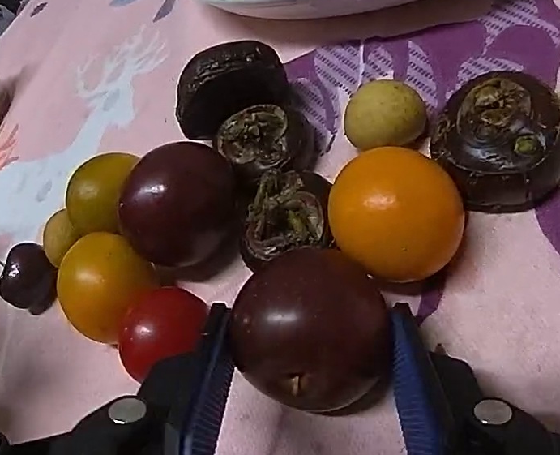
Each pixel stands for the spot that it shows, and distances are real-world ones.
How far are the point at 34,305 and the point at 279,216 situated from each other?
13.9 centimetres

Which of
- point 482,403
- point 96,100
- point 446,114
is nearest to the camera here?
point 482,403

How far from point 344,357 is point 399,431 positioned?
0.090 feet

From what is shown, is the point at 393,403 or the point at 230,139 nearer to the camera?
the point at 393,403

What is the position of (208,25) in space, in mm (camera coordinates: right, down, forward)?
(-41, -113, 264)

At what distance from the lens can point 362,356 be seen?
10.7 centimetres

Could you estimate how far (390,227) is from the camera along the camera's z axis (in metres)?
0.12

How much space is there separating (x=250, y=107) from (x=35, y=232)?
0.14 meters

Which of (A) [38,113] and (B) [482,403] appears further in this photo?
(A) [38,113]

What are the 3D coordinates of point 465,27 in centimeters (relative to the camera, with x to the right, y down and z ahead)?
(7.2, -7.8, 17.4)

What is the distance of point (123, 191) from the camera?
0.16 m

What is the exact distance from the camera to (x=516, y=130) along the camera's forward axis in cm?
12.1

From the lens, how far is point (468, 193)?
12.9 centimetres

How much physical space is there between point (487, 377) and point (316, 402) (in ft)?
0.14

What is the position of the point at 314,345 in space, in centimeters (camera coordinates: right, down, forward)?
(0.7, 2.5, 10.4)

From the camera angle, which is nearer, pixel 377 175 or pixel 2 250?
pixel 377 175

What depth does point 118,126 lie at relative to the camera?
257 millimetres

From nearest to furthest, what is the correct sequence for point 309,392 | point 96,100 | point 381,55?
point 309,392, point 381,55, point 96,100

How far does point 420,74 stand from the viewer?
0.565ft

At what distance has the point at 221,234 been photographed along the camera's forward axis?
0.511 ft

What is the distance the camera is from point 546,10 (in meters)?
0.16

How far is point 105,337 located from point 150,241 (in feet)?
0.12

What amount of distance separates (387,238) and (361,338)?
0.083ft
